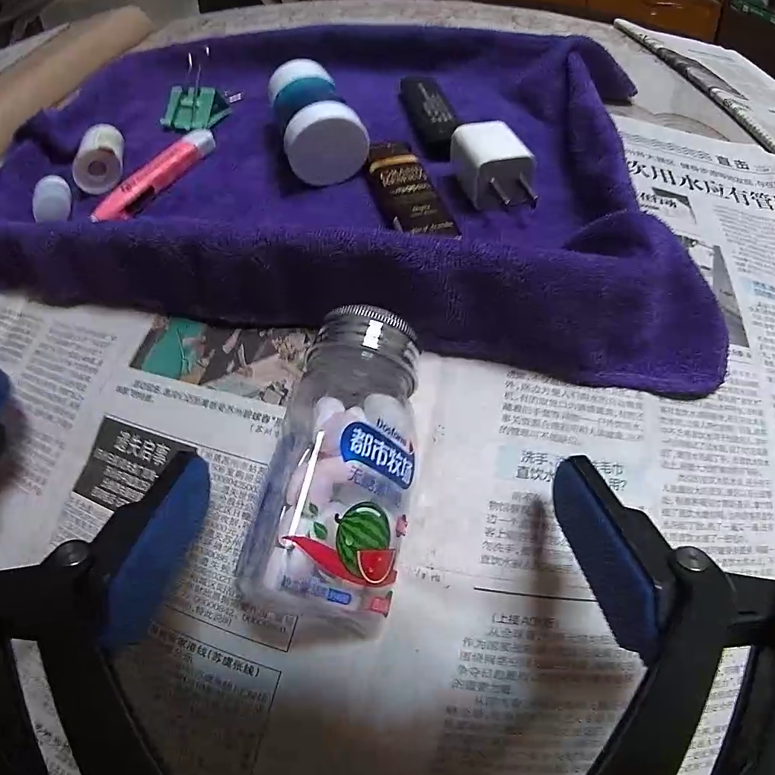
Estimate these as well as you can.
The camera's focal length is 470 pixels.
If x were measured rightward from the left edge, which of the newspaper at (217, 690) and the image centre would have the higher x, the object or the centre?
the centre

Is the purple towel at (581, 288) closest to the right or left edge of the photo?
right

